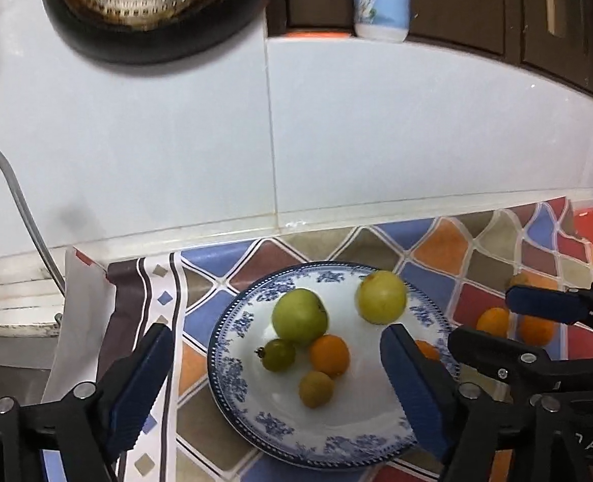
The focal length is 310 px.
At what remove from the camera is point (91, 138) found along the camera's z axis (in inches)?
9.85

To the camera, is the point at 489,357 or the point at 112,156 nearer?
the point at 489,357

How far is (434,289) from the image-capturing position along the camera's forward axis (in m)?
0.32

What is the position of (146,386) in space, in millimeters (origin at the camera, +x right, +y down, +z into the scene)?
(-47, 46, 83)

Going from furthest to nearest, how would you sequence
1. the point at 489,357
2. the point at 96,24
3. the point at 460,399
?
1. the point at 96,24
2. the point at 489,357
3. the point at 460,399

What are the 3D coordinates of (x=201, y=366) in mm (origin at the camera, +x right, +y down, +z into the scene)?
(-81, 109, 248)

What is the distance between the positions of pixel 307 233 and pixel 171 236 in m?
0.15

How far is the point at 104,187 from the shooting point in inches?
11.08

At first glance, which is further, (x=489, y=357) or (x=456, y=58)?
(x=456, y=58)

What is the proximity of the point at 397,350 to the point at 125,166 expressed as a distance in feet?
0.97

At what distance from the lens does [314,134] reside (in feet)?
0.99

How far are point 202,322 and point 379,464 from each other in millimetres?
206

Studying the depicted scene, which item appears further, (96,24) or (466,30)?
(466,30)

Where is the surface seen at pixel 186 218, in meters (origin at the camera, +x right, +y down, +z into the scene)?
(-0.120, -0.025, 0.325)

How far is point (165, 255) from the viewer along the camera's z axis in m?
0.31

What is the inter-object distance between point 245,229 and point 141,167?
0.13m

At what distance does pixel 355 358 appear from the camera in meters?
0.25

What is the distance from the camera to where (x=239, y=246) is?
0.33 metres

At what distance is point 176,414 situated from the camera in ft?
0.68

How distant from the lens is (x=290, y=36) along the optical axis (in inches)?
10.13

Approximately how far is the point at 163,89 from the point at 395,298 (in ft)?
0.93

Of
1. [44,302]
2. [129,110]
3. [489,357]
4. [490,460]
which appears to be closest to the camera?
[490,460]

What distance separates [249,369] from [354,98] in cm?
27.2
